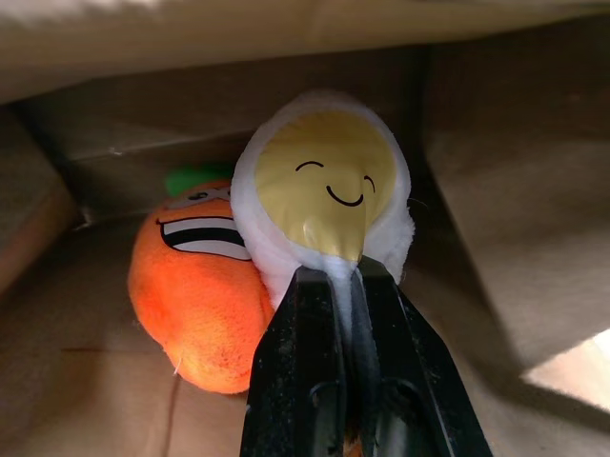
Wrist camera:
At what distance from the camera does point (225, 302) appear (cm)? Answer in JSON. Answer: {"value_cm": 11.8}
In terms of distance to the camera, which is greater: point (377, 411) or the egg toy? Answer in JSON. Answer: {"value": "egg toy"}
What's the distance to point (172, 260) from the camera position (cm)? Answer in JSON. Answer: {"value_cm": 12.8}
